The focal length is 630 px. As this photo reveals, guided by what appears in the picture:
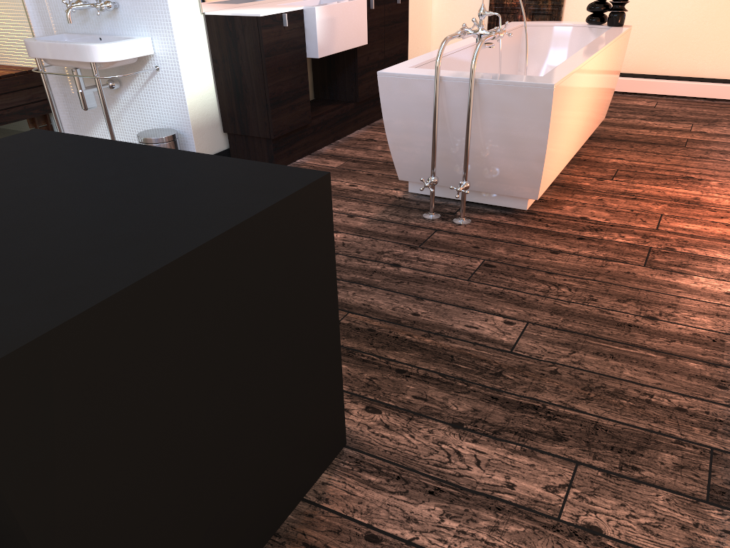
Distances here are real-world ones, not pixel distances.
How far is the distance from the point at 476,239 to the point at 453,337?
824 mm

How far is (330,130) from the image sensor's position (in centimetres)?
421

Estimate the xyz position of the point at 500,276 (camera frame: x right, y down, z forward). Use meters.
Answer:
(0.54, -0.09, 2.53)

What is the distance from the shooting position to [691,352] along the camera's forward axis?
2.05 metres

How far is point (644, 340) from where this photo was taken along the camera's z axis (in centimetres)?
211

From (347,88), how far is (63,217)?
3609 mm

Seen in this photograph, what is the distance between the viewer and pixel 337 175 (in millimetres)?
3669

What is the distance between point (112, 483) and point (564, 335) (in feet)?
5.31

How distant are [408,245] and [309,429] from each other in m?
1.47

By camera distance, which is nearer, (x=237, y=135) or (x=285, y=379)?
(x=285, y=379)

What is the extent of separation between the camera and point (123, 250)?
0.96 metres

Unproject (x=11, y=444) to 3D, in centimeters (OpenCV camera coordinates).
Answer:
(-42, 17, 76)

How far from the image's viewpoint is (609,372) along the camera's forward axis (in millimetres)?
1969

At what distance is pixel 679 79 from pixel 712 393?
4259 mm

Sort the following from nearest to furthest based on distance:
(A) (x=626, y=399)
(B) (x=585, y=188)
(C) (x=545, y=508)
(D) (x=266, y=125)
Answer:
(C) (x=545, y=508), (A) (x=626, y=399), (B) (x=585, y=188), (D) (x=266, y=125)

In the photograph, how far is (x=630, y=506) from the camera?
4.99 feet

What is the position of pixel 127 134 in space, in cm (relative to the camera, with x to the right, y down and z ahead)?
(-143, -99, 382)

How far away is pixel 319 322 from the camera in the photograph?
4.54ft

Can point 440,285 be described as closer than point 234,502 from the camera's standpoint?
No

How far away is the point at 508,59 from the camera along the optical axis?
14.0 feet

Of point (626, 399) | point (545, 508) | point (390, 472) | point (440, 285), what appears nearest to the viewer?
point (545, 508)

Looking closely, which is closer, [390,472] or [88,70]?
[390,472]

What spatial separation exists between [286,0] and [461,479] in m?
3.47
